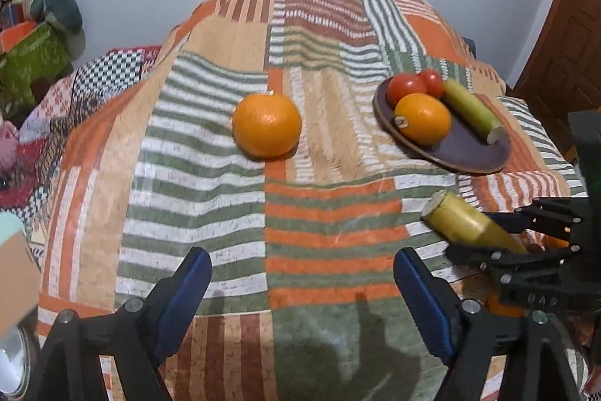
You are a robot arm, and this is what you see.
Quick check: width of the orange seen at <267, 125>?

Roughly 0.06 m

Can you tell me which is farther away, the dark round plate or the patchwork striped cloth seen at <303, 359>?

The dark round plate

